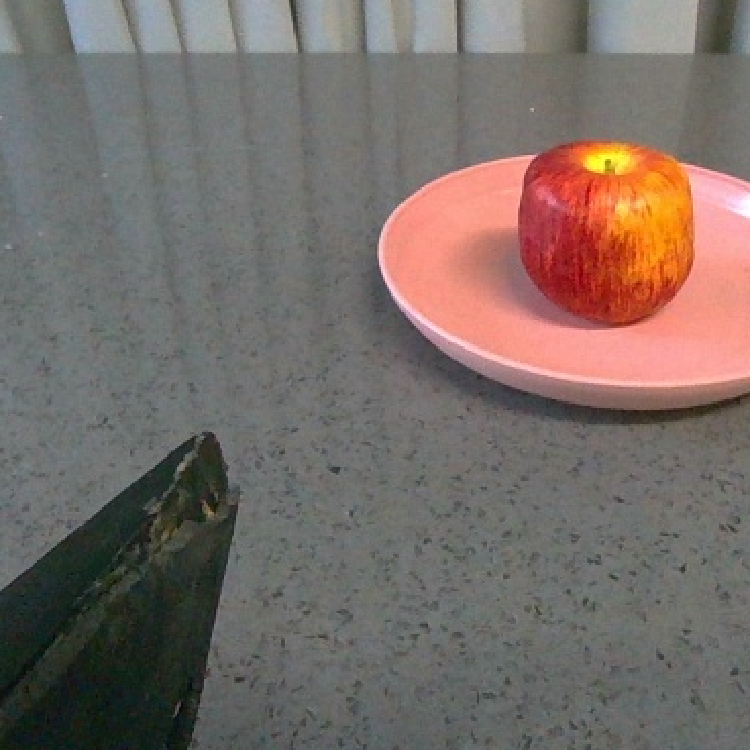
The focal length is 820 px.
Edge to edge, how wide is the apple @ [606, 231]?
(A) 7 cm (B) 2 cm (C) 3 cm (D) 1 cm
A
